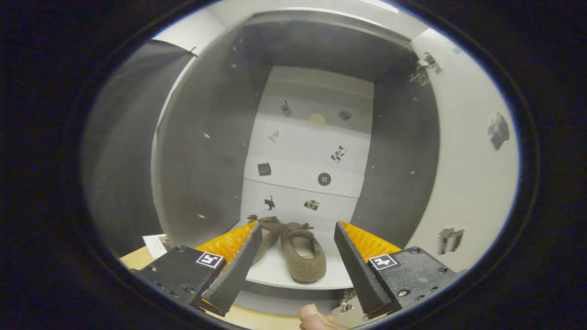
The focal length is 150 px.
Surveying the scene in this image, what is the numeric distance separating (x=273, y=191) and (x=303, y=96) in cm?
34.8

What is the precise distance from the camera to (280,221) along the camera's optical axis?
42.2 cm

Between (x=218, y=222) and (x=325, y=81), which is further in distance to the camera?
(x=325, y=81)

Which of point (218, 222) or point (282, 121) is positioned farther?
point (282, 121)

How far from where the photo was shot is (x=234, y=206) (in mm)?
368

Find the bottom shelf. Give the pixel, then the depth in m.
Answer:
[275, 271], 0.227 m

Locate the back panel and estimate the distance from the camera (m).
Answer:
(312, 156), 0.420 m

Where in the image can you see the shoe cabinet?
[206,151]

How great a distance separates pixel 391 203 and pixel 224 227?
1.287ft

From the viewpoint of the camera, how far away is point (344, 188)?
421 millimetres

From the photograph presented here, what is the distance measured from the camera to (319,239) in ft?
1.277

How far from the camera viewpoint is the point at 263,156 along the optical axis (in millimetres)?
423

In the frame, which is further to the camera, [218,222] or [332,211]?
[332,211]

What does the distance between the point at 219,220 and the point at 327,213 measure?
0.306 meters

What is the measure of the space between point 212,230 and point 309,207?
280 mm

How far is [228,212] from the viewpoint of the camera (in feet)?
1.091

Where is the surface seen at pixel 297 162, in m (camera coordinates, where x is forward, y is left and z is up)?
(0.422, 0.000, 0.015)

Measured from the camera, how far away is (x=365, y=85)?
0.398 m

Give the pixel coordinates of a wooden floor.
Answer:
(138,259)

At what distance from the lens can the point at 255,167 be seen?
0.424 m

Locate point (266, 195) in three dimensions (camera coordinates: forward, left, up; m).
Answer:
(0.426, 0.094, -0.096)
